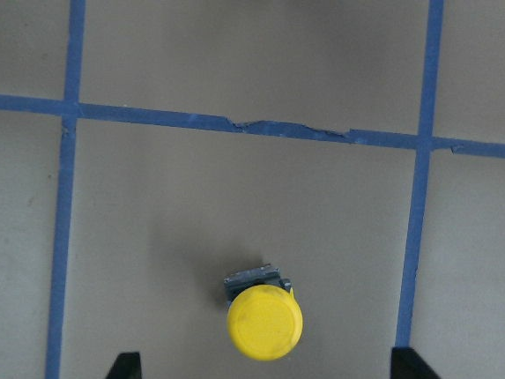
Query: Say the depth of the cap at pixel (264, 321). I need it in inches. Leave out the unit.
Result: 8.2
